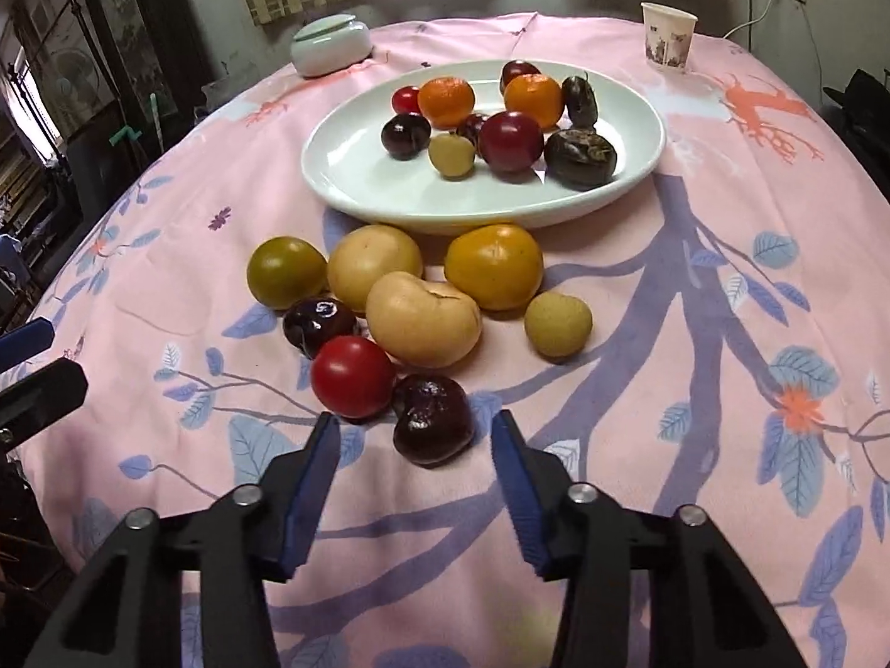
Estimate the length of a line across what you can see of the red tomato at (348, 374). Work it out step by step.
Physical span ≈ 3.3 cm
Edge pixels: (316, 356), (391, 399)
Span in pixels = √((391 − 316)² + (399 − 356)²) = 86 px
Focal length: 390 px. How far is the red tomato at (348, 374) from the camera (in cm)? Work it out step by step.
Depth = focal length × physical span ÷ span in pixels = 390 × 3.3 ÷ 86 = 15.0 cm
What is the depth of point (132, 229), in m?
0.337
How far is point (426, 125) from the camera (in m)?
0.251
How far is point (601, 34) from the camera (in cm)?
41.9
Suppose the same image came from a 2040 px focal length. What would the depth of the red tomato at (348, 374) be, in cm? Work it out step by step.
Depth = focal length × physical span ÷ span in pixels = 2040 × 3.3 ÷ 86 = 78.3 cm
